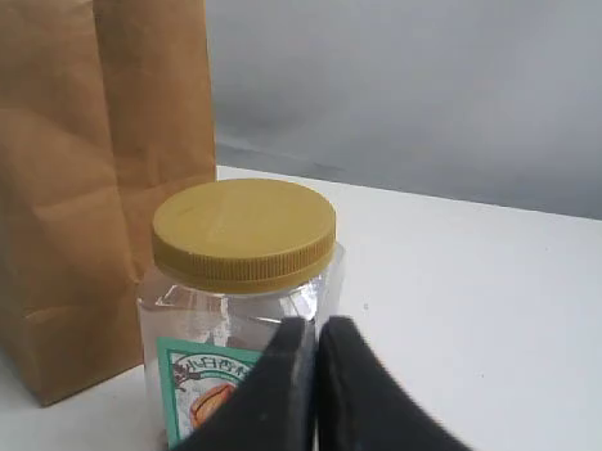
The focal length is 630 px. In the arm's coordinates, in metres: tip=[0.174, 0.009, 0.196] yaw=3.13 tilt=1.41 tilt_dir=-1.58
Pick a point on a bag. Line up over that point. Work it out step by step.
Bag: pixel (57, 140)
Going straight down, the gripper lands: below the image
Offset right in the image ≈ -0.142 m
Offset up in the image ≈ 0.253 m
Image right, in the arm's axes = (cos(yaw), sin(yaw)) = (cos(3.13), sin(3.13)) = (-1.000, 0.012)
Image up, in the arm's axes = (-sin(yaw), cos(yaw)) = (-0.012, -1.000)
Move = offset right × image right + offset up × image up = -0.142 × (-1.000, 0.012) + 0.253 × (-0.012, -1.000) = (0.139, -0.255) m
Goal = tip + move = (0.174, 0.009) + (0.139, -0.255) = (0.313, -0.246) m
Length of the move = √(0.139² + (-0.255)²) = 0.290 m
Lined up before the move (within 0.02 m)? 0.290 ≥ 0.02, so no
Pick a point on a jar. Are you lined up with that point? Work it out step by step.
Jar: pixel (242, 273)
Going straight down, the gripper lands: below the image
Offset right in the image ≈ -0.028 m
Offset up in the image ≈ 0.152 m
Image right, in the arm's axes = (cos(yaw), sin(yaw)) = (cos(3.13), sin(3.13)) = (-1.000, 0.012)
Image up, in the arm's axes = (-sin(yaw), cos(yaw)) = (-0.012, -1.000)
Move = offset right × image right + offset up × image up = -0.028 × (-1.000, 0.012) + 0.152 × (-0.012, -1.000) = (0.026, -0.152) m
Goal = tip + move = (0.174, 0.009) + (0.026, -0.152) = (0.200, -0.143) m
Length of the move = √(0.026² + (-0.152)²) = 0.154 m
Lined up (within 0.02 m)? 0.154 ≥ 0.02, so no
